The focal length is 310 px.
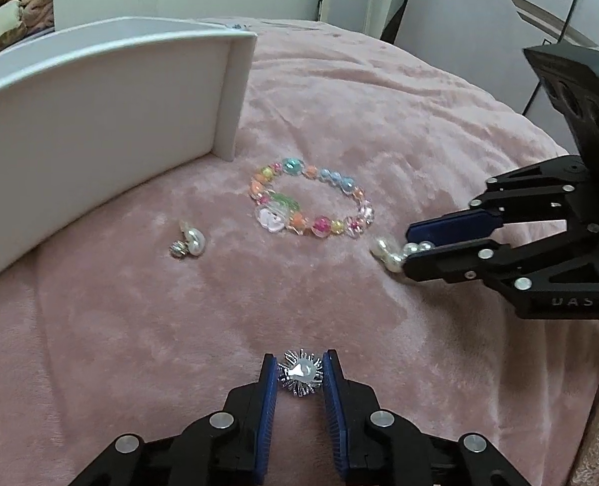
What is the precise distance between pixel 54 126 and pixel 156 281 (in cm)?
9.3

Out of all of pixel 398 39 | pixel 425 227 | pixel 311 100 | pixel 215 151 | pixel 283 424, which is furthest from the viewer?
pixel 398 39

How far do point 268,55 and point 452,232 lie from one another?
36.5 centimetres

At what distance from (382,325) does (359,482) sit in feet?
0.304

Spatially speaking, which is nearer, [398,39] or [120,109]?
[120,109]

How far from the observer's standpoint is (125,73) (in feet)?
0.381

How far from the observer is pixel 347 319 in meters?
0.143

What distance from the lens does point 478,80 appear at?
126.8 cm

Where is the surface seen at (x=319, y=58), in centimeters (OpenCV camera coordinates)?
(3.1, -28.7, 41.2)

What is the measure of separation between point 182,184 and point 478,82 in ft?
5.624

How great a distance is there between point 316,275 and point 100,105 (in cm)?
14.2

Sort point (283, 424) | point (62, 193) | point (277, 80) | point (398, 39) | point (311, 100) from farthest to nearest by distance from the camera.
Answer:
point (398, 39)
point (277, 80)
point (311, 100)
point (62, 193)
point (283, 424)

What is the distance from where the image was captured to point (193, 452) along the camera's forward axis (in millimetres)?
58

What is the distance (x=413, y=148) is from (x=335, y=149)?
81 mm

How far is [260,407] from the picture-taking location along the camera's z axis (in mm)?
80

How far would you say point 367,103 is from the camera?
0.311 m

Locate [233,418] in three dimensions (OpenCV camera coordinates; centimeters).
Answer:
(-1.8, 4.7, 7.2)

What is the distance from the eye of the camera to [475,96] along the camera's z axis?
1.360ft

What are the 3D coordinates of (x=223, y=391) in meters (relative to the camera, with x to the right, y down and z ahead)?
(-0.030, 0.058, 0.108)

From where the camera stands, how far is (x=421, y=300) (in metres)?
0.160

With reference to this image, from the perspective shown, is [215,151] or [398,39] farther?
[398,39]

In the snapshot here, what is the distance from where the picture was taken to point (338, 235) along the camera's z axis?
17.8 cm

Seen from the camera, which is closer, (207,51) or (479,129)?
(207,51)
